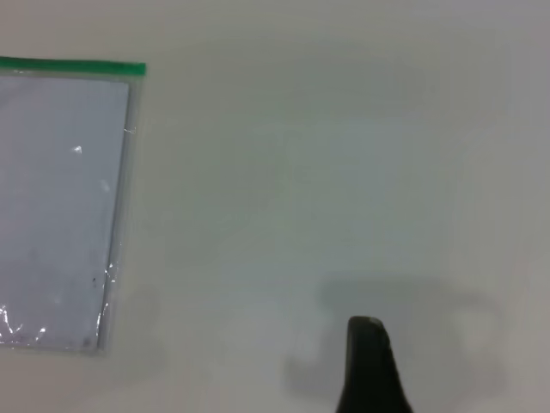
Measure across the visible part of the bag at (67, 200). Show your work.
Physical size ≈ 24.0 cm
Edge pixels: (61, 350), (73, 60)
Apparent size = √((73 − 61)² + (350 − 60)²) = 290 px
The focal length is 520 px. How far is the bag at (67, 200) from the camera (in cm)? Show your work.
Distance = focal length × physical size / apparent size = 520 × 24.0 / 290 = 43.0 cm
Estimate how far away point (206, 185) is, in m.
0.43
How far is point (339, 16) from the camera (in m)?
0.45
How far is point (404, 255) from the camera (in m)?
0.41
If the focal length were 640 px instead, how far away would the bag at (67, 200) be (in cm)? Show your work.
Distance = focal length × physical size / apparent size = 640 × 24.0 / 290 = 53.0 cm
